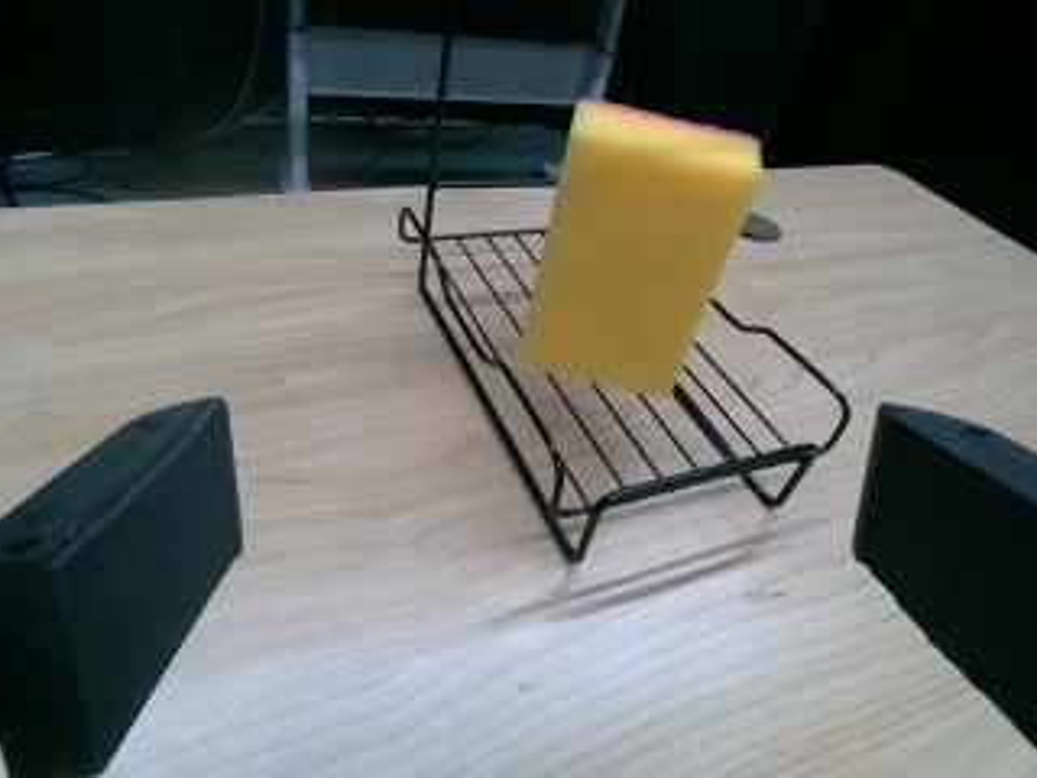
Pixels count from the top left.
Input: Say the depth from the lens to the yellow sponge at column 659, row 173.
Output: Approximately 24.8 centimeters.
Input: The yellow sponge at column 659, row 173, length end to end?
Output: It measures roughly 11.0 centimeters.
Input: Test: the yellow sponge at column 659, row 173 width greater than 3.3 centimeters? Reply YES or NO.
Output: YES
